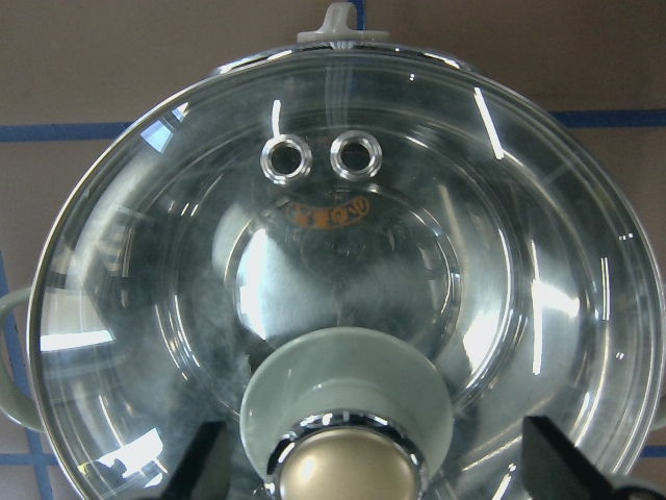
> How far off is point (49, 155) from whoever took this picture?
Somewhere near 29.6 centimeters.
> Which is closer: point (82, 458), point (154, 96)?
Point (82, 458) is closer to the camera.
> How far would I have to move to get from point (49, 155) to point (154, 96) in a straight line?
7.7 centimeters
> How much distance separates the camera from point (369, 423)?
Approximately 12.6 centimeters.
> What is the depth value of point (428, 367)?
About 15.2 centimeters.
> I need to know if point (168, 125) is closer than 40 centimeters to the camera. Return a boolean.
True
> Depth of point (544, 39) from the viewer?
Its depth is about 27.7 centimeters.
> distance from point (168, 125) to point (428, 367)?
Close to 11.6 centimeters.
